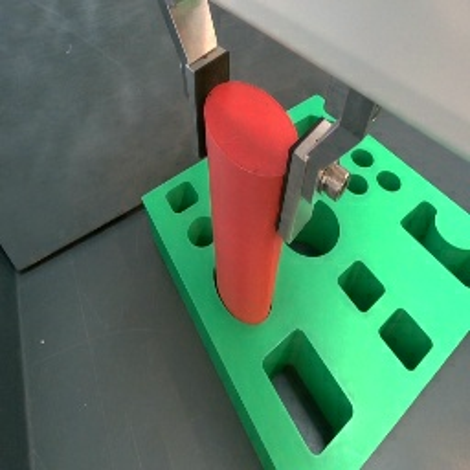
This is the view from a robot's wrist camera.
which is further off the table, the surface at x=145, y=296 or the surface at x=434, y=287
The surface at x=434, y=287
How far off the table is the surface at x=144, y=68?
8.7 centimetres
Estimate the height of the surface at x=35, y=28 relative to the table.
12.9 centimetres
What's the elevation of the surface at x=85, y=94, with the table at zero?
8.6 centimetres
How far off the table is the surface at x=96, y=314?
0.0 centimetres
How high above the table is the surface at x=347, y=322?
4.9 centimetres
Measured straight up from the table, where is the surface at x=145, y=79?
8.0 centimetres
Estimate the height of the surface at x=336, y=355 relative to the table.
4.9 centimetres
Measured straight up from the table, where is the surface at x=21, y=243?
2.1 centimetres
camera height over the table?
23.9 centimetres
